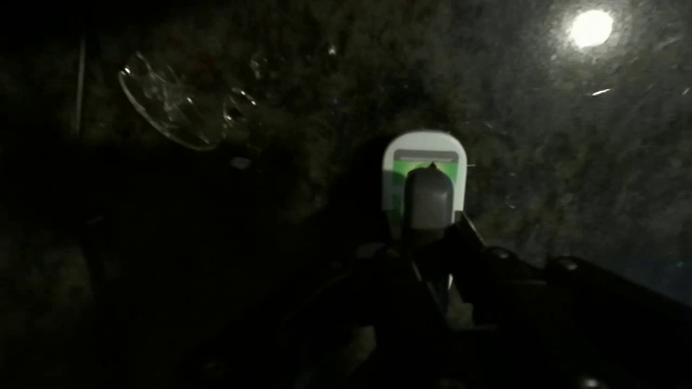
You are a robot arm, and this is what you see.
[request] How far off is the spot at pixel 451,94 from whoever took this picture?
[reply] 0.204 meters.
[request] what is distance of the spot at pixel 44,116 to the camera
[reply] 0.214 meters.
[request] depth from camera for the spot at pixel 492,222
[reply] 0.218 meters.
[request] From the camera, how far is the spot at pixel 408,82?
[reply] 0.203 meters.
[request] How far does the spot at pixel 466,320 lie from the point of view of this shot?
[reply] 0.232 meters.
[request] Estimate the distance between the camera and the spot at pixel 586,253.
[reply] 0.220 meters.
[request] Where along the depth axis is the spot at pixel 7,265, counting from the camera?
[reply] 0.235 meters.
